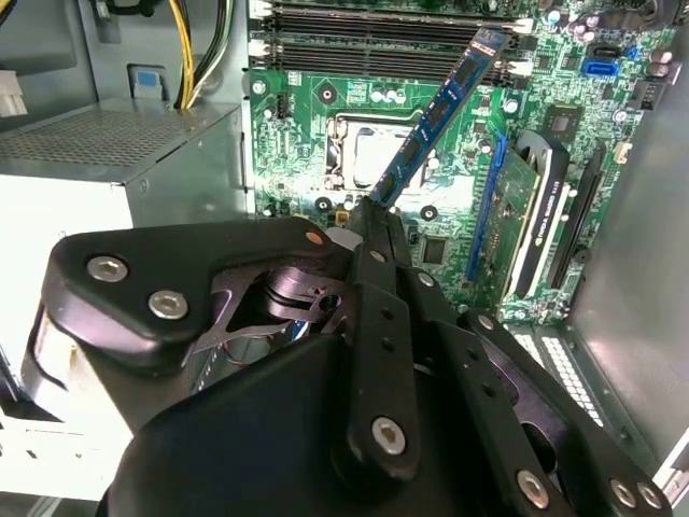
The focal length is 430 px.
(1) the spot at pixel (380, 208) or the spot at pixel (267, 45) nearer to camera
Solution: The spot at pixel (380, 208)
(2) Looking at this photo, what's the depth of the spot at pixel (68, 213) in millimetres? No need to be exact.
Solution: 160 millimeters
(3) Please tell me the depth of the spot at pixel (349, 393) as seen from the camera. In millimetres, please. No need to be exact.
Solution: 69 millimeters
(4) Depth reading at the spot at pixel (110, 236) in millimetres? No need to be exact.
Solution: 79 millimeters
